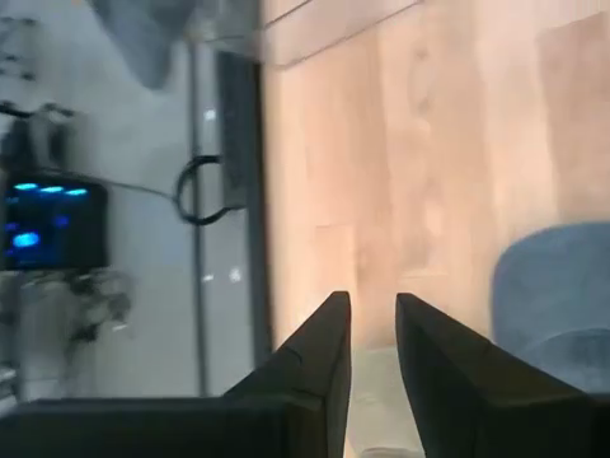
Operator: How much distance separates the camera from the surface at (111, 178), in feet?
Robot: 8.0
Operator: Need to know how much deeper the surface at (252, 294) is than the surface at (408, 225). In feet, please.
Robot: 0.3
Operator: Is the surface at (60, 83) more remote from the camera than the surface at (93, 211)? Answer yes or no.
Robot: yes
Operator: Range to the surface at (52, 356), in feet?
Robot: 8.7
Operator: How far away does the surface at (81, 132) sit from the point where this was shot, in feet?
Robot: 8.7
